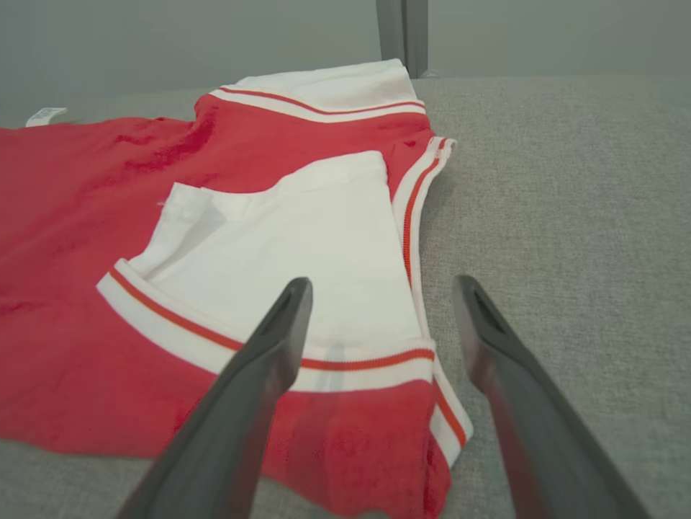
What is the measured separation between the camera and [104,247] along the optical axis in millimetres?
198

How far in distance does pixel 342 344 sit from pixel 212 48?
65.3 cm

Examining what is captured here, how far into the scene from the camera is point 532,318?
0.145 metres

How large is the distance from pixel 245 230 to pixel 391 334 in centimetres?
9.5

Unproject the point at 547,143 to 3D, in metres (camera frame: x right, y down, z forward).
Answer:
(0.127, -0.073, 0.213)

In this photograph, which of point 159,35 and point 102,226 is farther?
point 159,35

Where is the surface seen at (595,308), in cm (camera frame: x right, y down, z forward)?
(10.7, 2.1, 14.3)

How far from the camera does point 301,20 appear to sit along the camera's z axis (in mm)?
548

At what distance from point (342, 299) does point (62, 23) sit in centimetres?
81.5

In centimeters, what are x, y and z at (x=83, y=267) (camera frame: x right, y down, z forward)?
(-13.7, 0.4, 19.2)

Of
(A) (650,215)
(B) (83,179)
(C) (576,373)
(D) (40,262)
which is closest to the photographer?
(C) (576,373)

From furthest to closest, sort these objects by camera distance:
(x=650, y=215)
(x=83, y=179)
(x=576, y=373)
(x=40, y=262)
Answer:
(x=83, y=179) → (x=40, y=262) → (x=650, y=215) → (x=576, y=373)

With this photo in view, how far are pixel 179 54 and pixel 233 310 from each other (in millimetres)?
658

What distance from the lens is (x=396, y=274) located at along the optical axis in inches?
5.98

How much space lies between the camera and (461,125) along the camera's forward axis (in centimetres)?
23.8

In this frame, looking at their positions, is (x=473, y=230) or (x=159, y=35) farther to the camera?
(x=159, y=35)

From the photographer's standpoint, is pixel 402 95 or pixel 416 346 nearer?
pixel 416 346

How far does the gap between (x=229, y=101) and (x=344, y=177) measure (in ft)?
0.411

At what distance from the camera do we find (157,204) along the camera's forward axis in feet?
0.683

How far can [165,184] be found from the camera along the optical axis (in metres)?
0.217

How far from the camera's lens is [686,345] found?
128 millimetres

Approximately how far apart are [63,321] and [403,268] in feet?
0.523

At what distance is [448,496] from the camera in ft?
0.375
